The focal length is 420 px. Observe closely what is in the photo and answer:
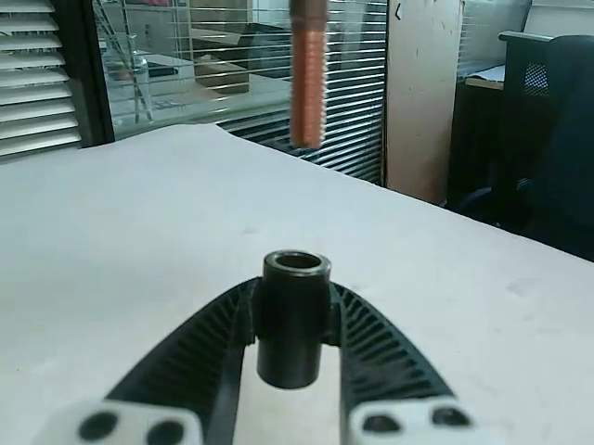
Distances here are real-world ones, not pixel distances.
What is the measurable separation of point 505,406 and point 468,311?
0.09 metres

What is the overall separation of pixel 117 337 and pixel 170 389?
0.777 ft

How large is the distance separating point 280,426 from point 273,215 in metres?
0.26

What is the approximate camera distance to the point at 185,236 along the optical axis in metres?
0.42

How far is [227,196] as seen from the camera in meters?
0.51

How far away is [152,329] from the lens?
11.82 inches

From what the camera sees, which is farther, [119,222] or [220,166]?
[220,166]

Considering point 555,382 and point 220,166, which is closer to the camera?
point 555,382

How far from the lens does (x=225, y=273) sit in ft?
1.21

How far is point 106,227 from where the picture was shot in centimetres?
42.8

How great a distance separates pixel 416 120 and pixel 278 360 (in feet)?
5.59

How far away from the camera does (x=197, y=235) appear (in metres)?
0.42

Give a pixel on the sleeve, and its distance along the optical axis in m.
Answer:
[294,316], 0.122 m

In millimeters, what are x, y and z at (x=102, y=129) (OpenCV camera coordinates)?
(-342, -157, 706)

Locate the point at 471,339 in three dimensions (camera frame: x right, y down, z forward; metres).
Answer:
(0.119, 0.084, 0.303)

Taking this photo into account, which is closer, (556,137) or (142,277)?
(142,277)

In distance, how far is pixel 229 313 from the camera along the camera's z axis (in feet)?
0.37

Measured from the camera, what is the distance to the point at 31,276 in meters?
0.35
